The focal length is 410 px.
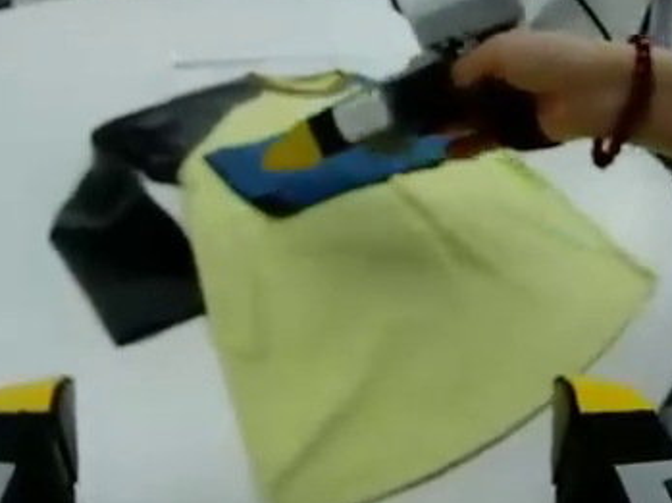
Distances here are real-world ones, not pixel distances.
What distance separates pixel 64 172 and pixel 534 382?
0.368 metres

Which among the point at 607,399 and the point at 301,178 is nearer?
the point at 607,399

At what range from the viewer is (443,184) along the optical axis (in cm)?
34.9

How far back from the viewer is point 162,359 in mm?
190

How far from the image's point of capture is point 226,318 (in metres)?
0.214

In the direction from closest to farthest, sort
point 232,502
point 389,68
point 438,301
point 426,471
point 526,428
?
point 232,502 < point 426,471 < point 526,428 < point 438,301 < point 389,68

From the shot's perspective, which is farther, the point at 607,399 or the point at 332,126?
the point at 332,126

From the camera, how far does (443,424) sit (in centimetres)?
19.2

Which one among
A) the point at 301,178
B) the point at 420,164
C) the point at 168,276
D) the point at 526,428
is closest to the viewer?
the point at 526,428

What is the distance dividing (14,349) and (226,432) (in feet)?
0.408

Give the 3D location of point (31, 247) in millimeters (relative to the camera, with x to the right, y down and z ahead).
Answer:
(-198, 3, 215)

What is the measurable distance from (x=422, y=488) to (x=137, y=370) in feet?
0.488

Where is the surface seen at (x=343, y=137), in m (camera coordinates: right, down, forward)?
(0.005, -0.065, 0.231)

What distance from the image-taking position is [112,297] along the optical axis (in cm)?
20.6

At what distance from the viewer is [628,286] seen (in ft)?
0.968

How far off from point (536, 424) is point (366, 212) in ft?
0.612

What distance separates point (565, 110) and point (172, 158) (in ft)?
0.910

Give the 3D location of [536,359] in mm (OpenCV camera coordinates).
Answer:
(125, 70, 229)

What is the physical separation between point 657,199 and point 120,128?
2.118 feet

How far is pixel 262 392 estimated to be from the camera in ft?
0.623

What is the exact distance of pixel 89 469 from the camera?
140mm

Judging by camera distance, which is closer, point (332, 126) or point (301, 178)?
point (332, 126)

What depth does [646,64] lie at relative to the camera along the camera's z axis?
0.153m
